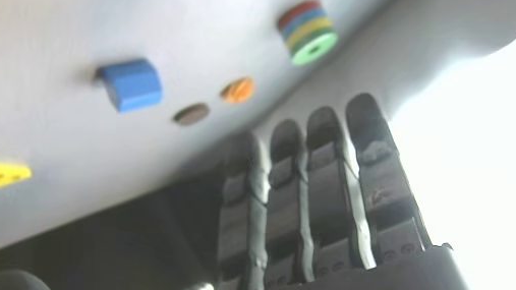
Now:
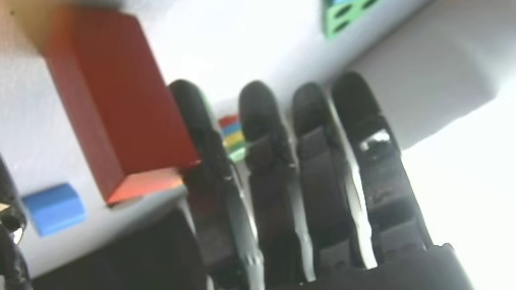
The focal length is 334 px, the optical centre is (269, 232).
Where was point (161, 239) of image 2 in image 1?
[215, 188]
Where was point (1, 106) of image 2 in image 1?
out of view
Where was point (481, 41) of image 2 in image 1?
out of view
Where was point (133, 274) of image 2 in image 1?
[189, 219]
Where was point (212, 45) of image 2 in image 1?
out of view
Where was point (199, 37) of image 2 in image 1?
out of view
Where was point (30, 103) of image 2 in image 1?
out of view
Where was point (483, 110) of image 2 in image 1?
out of view
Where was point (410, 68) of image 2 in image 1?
out of view
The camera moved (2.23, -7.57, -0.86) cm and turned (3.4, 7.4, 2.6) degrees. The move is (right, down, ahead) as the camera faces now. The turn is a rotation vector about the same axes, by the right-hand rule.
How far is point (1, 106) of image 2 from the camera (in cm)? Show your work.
Same point in image 1: out of view, so can't triangulate
Depth by eye ~ 13.3 cm
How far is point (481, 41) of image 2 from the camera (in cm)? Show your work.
Same point in image 1: out of view, so can't triangulate
Depth by eye ~ 26.9 cm
